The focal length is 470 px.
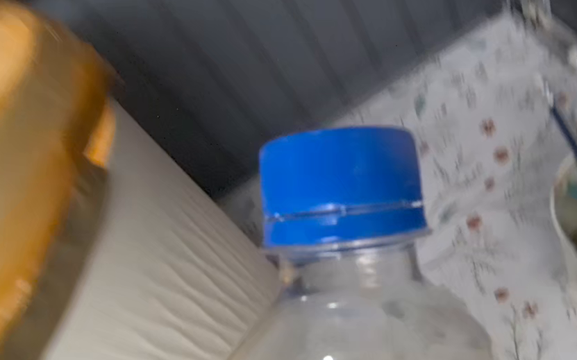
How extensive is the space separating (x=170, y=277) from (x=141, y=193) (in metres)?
0.054

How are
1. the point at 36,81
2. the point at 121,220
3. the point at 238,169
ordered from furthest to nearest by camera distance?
the point at 238,169, the point at 121,220, the point at 36,81

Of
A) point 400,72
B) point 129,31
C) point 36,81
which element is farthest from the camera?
point 400,72

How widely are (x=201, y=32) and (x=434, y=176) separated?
0.289 m

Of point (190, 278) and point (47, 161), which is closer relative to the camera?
point (47, 161)

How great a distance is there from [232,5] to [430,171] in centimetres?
26.6

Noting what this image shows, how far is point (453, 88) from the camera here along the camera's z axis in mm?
520

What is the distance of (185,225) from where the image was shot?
0.348 m

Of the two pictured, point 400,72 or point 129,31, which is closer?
point 129,31

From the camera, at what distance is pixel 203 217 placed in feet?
1.232

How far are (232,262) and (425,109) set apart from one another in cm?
28.2

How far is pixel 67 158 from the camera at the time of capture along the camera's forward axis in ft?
0.894

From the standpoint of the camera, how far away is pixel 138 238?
11.99 inches

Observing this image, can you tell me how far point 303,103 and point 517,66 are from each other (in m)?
0.266

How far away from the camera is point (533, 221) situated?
0.376 metres

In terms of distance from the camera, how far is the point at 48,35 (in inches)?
11.88

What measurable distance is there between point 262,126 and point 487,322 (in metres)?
0.379

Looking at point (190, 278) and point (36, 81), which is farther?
point (190, 278)

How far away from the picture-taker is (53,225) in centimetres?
25.9

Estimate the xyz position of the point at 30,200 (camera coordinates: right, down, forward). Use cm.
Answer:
(-11.9, 1.1, 25.2)

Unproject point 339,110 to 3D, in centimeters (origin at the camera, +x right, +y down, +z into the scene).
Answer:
(7.2, -8.6, 63.6)

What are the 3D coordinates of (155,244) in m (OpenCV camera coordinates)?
(-0.080, 0.040, 0.315)

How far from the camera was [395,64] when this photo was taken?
613 mm
